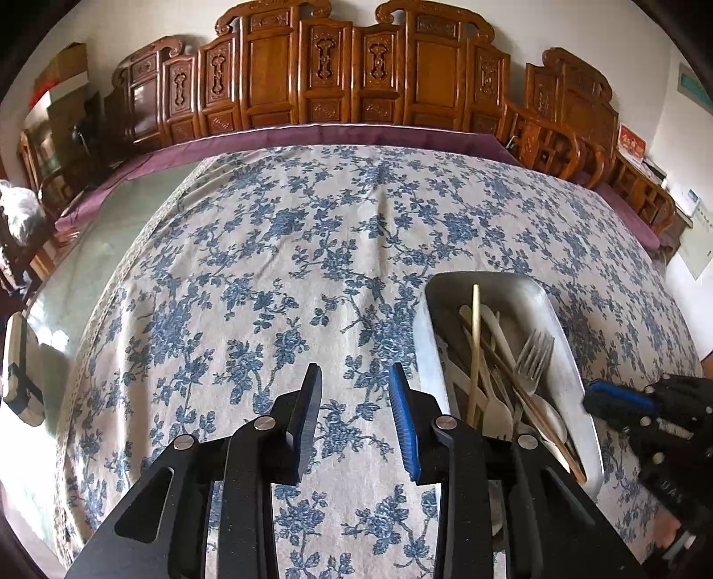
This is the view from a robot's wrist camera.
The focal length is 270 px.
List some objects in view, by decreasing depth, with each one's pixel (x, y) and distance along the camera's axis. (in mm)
floral tablecloth: [263, 266], 285 mm
metal tray: [524, 307], 227 mm
metal fork: [533, 360], 193 mm
wooden chopstick: [472, 405], 172 mm
metal spoon: [555, 420], 164 mm
wooden chopstick: [542, 422], 161 mm

